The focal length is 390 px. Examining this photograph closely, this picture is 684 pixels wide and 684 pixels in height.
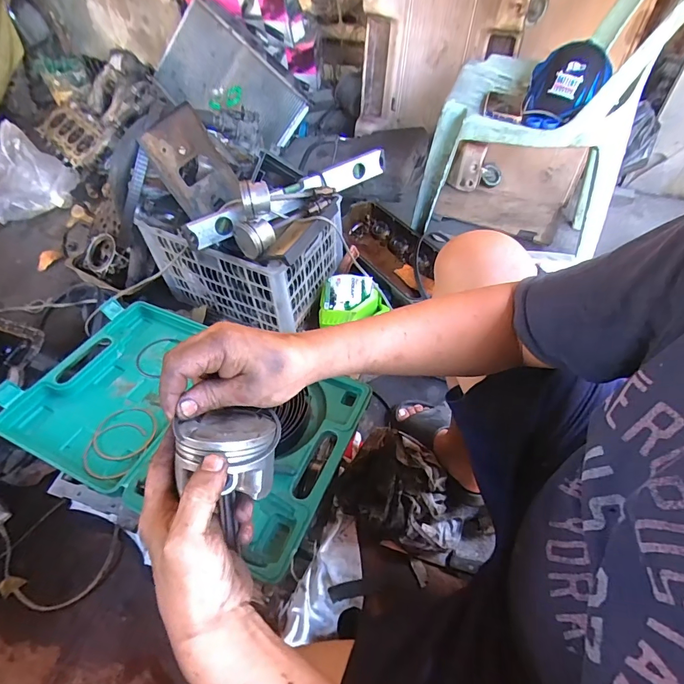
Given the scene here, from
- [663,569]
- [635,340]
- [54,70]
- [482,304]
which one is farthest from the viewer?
[54,70]

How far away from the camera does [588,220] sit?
96.9 centimetres

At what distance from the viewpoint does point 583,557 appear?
12.09 inches

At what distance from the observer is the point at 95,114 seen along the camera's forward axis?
1409mm

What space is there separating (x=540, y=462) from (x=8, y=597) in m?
0.910

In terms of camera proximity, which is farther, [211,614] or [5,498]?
[5,498]

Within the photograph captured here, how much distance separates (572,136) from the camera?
788 mm

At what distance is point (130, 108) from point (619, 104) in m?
1.415

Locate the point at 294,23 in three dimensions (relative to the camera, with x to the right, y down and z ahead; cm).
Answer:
(-17.3, -116.3, 144.1)

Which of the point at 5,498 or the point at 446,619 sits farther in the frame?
the point at 5,498

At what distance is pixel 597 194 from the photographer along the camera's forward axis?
36.95 inches

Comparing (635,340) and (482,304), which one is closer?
(635,340)

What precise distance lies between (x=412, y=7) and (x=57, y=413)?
3.850ft

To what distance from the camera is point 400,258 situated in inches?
45.49

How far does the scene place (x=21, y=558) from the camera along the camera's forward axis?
29.04 inches

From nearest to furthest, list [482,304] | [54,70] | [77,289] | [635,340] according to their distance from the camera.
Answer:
[635,340] < [482,304] < [77,289] < [54,70]

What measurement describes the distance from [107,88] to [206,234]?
3.671 ft

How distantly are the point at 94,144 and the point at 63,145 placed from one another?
0.145 m

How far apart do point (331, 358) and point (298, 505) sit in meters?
0.207

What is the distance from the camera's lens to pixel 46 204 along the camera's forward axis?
1311 millimetres

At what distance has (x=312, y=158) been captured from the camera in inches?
53.08

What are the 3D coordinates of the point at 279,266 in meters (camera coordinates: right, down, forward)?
(-0.128, -0.155, 0.811)

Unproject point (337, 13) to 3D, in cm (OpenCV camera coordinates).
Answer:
(-1.9, -125.6, 150.5)
